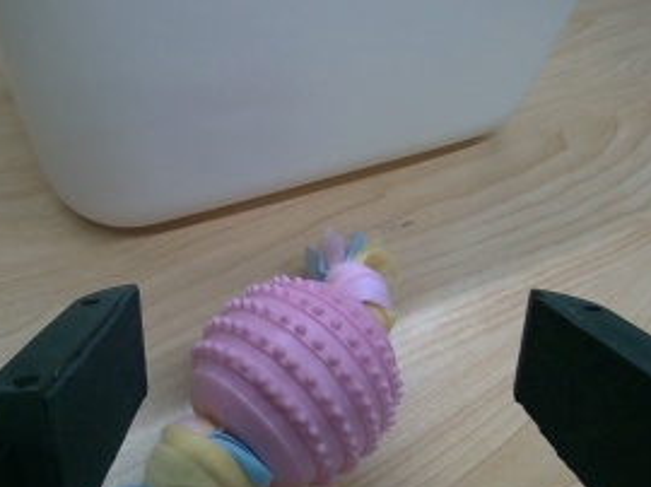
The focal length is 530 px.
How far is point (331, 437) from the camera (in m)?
0.13
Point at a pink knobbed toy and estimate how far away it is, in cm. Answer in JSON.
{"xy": [295, 374], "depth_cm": 12.0}
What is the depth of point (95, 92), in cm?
15.6
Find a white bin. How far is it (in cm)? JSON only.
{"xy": [203, 102], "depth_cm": 17.2}
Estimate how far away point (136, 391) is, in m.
0.10
